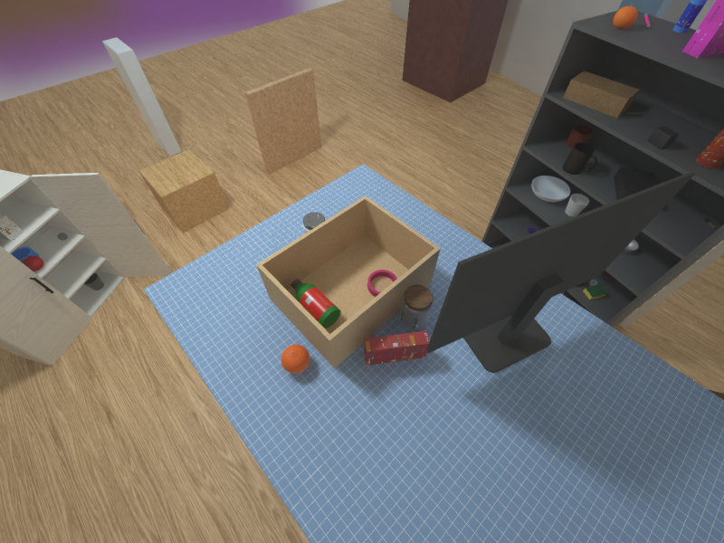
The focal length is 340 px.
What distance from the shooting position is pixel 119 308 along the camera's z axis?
197.6 centimetres

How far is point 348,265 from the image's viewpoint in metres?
1.116

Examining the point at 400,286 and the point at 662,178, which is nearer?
the point at 400,286

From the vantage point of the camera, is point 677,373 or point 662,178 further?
point 662,178

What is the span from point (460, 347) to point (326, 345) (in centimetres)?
38.0

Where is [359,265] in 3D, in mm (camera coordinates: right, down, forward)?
(-7, -19, 1116)

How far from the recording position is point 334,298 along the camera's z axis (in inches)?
40.97

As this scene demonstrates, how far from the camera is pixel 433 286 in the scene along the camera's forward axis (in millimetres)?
1070

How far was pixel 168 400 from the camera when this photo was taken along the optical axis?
1.665 meters

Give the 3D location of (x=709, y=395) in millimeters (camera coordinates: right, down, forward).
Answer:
(885, 314, 870)

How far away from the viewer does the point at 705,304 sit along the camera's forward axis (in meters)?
1.990

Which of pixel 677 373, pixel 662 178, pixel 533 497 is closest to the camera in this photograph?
pixel 533 497

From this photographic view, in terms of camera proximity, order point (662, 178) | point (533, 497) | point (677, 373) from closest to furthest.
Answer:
point (533, 497), point (677, 373), point (662, 178)

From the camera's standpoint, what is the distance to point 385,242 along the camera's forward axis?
1.121 metres

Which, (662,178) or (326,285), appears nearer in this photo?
(326,285)

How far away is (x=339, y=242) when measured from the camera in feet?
3.640

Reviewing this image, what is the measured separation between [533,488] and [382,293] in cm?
54.0

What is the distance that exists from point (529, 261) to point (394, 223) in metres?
0.455

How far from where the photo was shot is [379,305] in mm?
869

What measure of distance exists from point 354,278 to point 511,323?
472 millimetres

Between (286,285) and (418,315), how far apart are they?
408 millimetres

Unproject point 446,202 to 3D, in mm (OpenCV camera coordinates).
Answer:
(622, -509, 2516)

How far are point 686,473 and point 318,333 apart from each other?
2.910 feet
